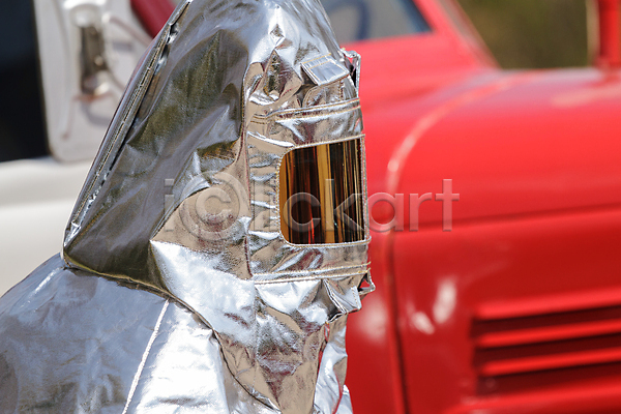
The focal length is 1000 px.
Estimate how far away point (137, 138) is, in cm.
114.9
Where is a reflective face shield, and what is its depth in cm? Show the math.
Location: (322, 194)
Endpoints: (316, 243), (329, 144)
Span in pixels = sqrt((329 - 316)^2 + (243 - 144)^2) = 100 px
Physical span: about 11.5 cm
Distance from the camera = focal length * physical span / span in pixels = 1000 * 11.5 / 100 = 115.0 cm
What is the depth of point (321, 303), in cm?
114.8
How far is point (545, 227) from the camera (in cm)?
150.7
